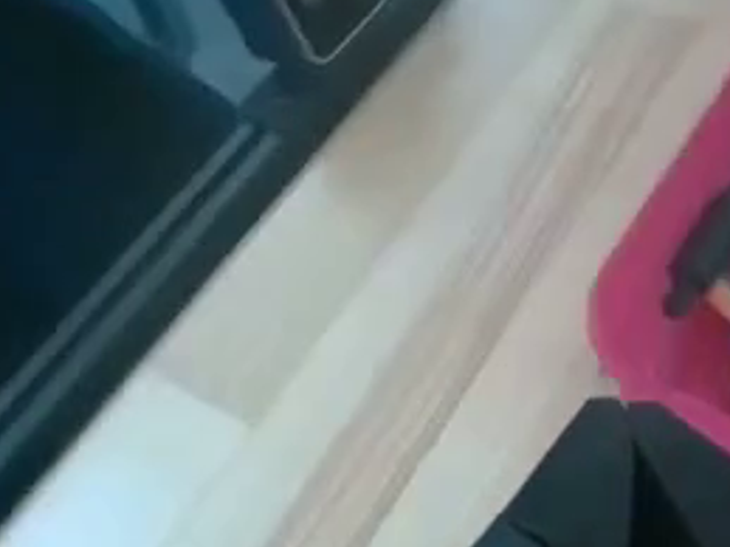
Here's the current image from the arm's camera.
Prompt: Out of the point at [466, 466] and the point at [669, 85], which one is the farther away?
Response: the point at [669, 85]

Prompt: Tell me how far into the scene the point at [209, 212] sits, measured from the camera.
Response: 0.288 m

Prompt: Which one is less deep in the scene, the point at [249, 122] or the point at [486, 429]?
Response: the point at [486, 429]

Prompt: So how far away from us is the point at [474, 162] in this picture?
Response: 0.271 m

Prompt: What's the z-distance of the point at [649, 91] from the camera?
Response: 0.264 m

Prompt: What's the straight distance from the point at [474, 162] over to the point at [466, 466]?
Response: 0.097 m

